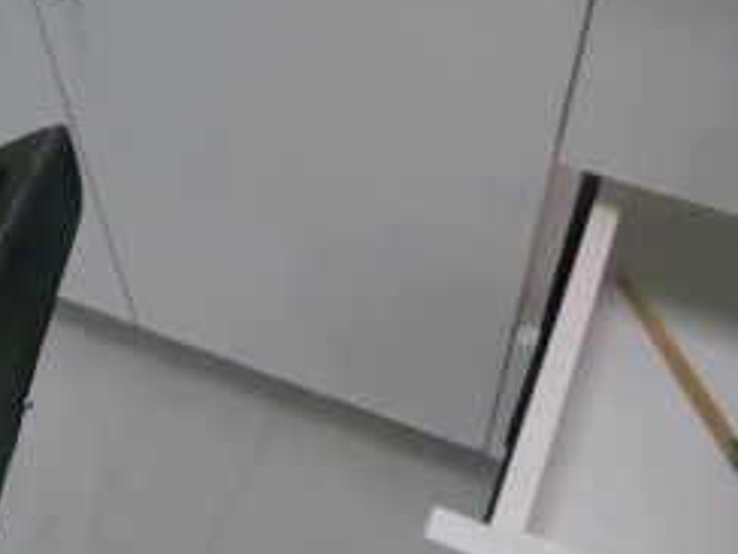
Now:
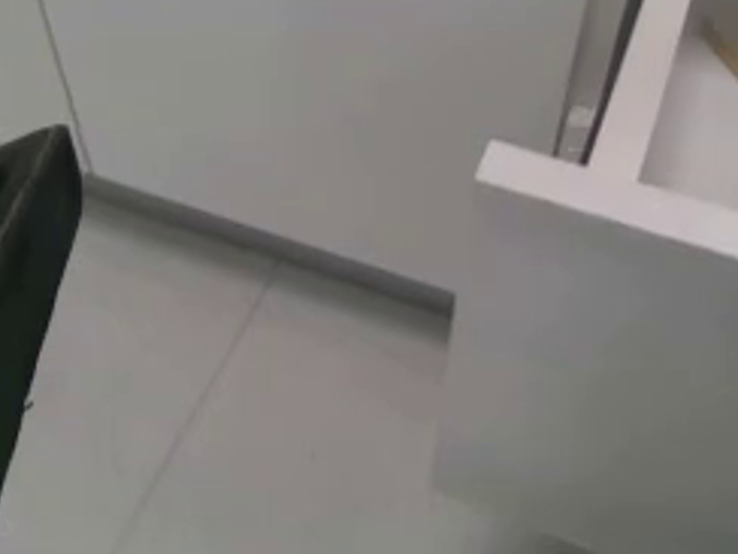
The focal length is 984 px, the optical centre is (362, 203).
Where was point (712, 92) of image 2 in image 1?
[620, 334]
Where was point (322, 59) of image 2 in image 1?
[326, 292]
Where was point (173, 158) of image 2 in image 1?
[206, 327]
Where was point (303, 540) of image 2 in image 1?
out of view
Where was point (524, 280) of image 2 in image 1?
out of view
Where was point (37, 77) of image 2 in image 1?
[97, 266]
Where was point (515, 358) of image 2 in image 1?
out of view
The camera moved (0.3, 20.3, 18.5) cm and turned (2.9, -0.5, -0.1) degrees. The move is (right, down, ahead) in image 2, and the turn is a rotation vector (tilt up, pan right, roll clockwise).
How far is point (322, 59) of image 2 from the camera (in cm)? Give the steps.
Match in image 1: (326, 292)
Lens distortion: small
With the camera's turn undone = (326, 292) rotated by (-2.9, 0.5, 0.1) degrees = (334, 342)
Disparity in y = 342 - 59 = 283 px
Pixels from centre = 342 - 203 = 139 px
Depth = (focal length * move down - pixels from centre * move ahead) / disparity = (984 * 20.3 - 139 * 18.5) / 283 = (19975.2 - 2571.5) / 283 = 17403.7 / 283 = 61.5 cm
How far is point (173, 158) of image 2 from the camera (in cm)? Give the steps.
Match in image 1: (206, 327)
Lens distortion: small
With the camera's turn undone = (206, 327) rotated by (-2.9, 0.5, 0.1) degrees = (213, 377)
Disparity in y = 377 - 158 = 219 px
Pixels from centre = 377 - 203 = 174 px
Depth = (focal length * move down - pixels from centre * move ahead) / disparity = (984 * 20.3 - 174 * 18.5) / 219 = (19975.2 - 3219) / 219 = 16756.2 / 219 = 76.5 cm
